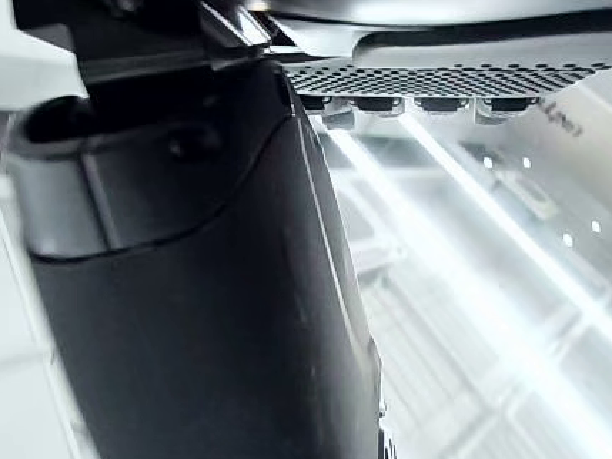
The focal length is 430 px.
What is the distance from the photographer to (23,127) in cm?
6.9

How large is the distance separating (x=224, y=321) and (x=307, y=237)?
0.062 feet

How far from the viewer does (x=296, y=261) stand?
69 mm

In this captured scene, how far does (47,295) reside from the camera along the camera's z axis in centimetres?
7.3

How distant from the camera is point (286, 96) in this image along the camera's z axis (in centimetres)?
6.5

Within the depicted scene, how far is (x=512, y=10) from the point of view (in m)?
0.048

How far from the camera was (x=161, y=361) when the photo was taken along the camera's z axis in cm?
6.5

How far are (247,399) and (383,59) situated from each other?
0.055 meters

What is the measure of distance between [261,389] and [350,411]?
22mm

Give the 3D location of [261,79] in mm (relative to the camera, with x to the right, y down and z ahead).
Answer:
(-6, -21, 61)

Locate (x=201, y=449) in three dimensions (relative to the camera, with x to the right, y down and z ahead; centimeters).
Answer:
(-1.5, 3.4, 7.1)

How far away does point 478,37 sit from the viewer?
0.183 feet

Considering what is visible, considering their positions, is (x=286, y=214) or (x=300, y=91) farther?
(x=300, y=91)

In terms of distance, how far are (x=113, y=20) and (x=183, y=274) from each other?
0.114 ft

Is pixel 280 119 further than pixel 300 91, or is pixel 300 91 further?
pixel 300 91

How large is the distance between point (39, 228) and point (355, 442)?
64 millimetres

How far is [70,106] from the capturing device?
6.6cm

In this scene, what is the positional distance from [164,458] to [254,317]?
1.14 inches

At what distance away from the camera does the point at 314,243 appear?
74 millimetres

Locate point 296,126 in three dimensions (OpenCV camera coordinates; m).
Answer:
(-0.001, -0.016, 0.068)

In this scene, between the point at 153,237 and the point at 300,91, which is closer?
the point at 153,237
